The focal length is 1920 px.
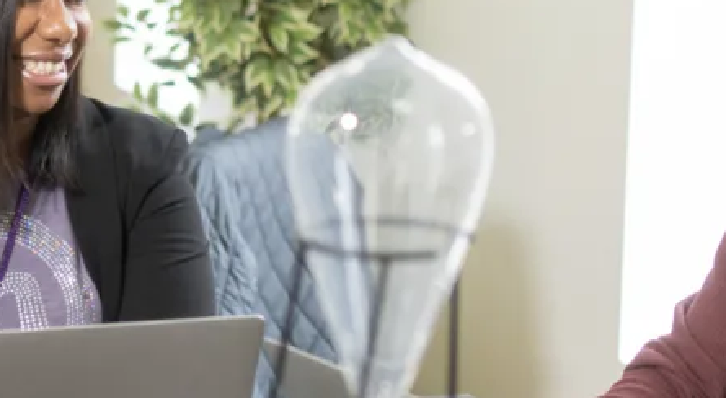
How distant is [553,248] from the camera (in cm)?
374

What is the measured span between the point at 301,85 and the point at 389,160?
315cm

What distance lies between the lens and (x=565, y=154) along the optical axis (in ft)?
12.1

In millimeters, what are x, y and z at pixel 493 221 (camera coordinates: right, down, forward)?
(270, 46, 3972)

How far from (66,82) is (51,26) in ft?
0.29

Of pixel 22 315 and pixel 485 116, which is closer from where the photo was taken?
pixel 485 116

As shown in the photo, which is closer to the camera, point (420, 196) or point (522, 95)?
point (420, 196)

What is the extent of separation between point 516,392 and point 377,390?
2.75m

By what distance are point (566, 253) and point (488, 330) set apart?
15.1 inches

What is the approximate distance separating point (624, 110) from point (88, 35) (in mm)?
1301

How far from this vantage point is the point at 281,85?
425 centimetres

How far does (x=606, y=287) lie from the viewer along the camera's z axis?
11.6 feet

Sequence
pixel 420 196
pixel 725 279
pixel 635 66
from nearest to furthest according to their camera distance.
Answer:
pixel 420 196 → pixel 725 279 → pixel 635 66

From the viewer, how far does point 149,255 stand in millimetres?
2448

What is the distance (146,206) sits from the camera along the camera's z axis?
8.10 ft

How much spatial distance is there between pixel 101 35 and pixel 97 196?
413cm

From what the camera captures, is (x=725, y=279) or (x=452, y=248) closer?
(x=452, y=248)

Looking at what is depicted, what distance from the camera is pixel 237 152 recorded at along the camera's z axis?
125 inches

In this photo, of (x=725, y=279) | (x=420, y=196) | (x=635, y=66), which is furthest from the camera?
(x=635, y=66)

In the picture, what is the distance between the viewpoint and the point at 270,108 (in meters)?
4.29

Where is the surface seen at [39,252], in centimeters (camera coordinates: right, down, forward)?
(-40, 6, 239)

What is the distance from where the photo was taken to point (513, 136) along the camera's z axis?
3885 mm

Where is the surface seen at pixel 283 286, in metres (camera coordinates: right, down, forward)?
(-0.13, 0.15, 3.27)
